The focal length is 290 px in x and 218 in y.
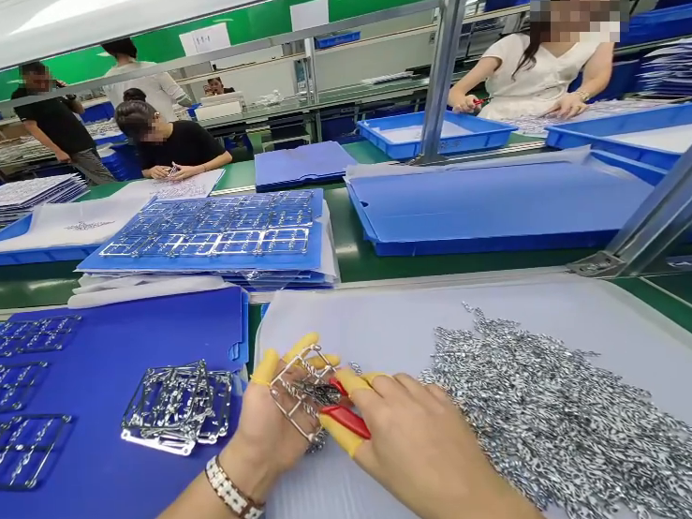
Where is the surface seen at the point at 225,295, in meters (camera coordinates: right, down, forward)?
(-0.217, 0.092, 0.516)

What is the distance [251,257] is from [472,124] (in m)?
1.183

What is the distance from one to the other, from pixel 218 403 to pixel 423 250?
18.80 inches

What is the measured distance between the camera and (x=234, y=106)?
2588mm

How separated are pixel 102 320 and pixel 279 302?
34.1cm

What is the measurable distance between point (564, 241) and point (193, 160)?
4.206 ft

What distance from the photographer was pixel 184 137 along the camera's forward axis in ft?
3.643

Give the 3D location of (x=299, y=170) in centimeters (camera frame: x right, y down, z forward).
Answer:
(-15.7, -42.5, 103.3)

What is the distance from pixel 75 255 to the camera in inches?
24.92

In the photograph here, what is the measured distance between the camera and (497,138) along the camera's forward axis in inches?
44.47

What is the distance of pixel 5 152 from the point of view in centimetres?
199.5

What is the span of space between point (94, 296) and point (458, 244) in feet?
2.334

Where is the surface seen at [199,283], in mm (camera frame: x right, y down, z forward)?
(-272, 68, 517)

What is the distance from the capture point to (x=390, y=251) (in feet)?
2.093

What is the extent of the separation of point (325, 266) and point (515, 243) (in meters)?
0.354

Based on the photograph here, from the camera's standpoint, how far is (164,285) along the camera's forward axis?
1.661 feet

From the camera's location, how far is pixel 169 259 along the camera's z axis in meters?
0.490

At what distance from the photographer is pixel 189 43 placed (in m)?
1.803
